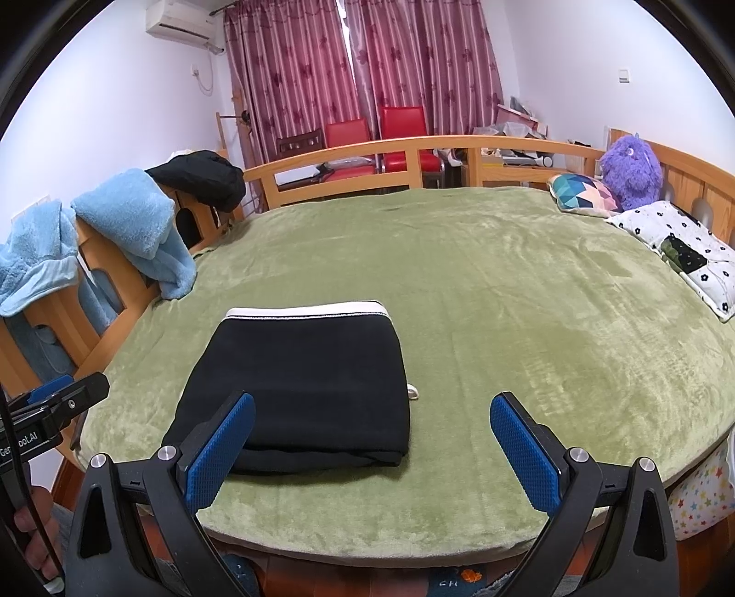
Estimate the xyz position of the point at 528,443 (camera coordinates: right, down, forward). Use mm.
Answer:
(49, 42, 75)

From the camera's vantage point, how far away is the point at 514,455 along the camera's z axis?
0.083 metres

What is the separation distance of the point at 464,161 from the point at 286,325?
191.7cm

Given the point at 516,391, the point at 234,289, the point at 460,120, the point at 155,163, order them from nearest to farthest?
the point at 516,391
the point at 234,289
the point at 155,163
the point at 460,120

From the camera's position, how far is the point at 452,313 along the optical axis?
0.494 m

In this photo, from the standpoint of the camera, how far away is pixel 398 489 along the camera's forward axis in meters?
0.265

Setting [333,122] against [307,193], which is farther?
[333,122]

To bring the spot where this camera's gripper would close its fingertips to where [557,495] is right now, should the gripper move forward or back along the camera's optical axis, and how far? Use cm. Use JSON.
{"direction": "back", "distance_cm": 7.7}

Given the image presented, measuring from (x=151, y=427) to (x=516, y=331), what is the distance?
643 mm

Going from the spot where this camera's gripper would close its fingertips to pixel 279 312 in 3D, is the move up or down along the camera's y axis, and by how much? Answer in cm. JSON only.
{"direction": "up", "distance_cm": 3.7}

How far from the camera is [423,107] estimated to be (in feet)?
6.057

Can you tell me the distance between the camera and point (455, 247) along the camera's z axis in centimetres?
70.2

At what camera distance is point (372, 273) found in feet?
2.137

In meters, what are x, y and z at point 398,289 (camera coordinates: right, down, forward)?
(0.050, -0.049, 0.579)

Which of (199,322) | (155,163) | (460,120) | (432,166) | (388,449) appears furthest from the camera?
(460,120)

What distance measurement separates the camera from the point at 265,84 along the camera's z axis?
1.757m

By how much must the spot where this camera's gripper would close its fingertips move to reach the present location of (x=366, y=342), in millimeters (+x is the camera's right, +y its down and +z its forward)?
(-12, 3, 250)

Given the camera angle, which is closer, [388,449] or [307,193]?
[388,449]

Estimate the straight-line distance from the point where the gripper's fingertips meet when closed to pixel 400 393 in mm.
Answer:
191

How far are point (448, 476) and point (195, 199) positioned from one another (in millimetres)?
1241

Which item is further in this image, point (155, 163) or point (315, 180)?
point (315, 180)

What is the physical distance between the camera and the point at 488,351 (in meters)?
0.408

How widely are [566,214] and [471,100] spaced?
5.916 ft

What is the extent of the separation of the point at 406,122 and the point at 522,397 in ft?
7.432

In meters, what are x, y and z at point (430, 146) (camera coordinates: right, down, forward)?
(0.234, -0.700, 1.028)

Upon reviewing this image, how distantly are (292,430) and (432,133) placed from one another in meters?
2.540
